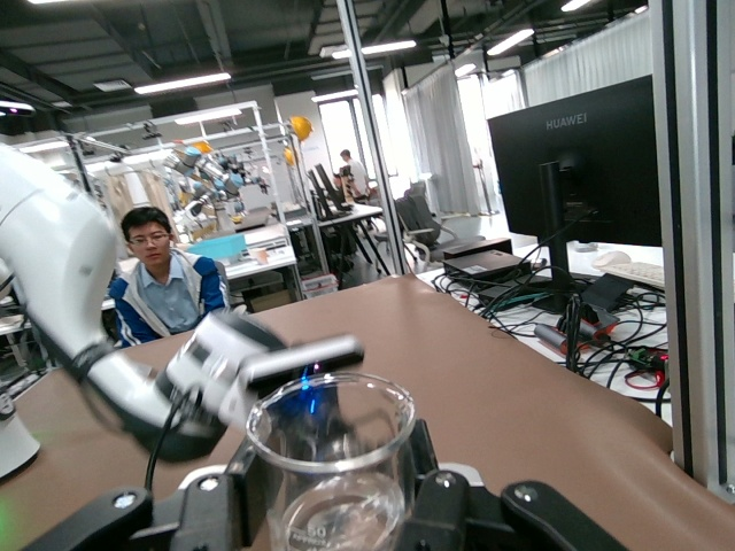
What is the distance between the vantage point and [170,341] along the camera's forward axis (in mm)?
1399

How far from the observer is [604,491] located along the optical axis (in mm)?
478

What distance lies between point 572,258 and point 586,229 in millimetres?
435

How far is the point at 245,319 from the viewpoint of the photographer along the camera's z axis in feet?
1.377

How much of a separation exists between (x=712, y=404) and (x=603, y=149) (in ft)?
1.968

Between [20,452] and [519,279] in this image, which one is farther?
[519,279]

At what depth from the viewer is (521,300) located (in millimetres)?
1063

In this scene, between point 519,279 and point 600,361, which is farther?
point 519,279

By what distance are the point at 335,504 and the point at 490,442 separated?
0.525 meters

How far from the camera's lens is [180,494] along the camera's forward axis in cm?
12.0

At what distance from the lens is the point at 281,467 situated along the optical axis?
0.417 feet

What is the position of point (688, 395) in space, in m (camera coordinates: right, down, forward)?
(0.319, 0.119, 0.442)

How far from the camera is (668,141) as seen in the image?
15.22 inches

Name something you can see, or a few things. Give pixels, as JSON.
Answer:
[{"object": "glass cup", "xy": [334, 459]}]

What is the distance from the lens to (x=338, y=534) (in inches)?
5.12

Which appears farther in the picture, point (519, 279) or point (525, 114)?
point (519, 279)

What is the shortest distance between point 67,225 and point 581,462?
61.9 centimetres

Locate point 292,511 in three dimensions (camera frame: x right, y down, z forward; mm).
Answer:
(-23, 69, 130)
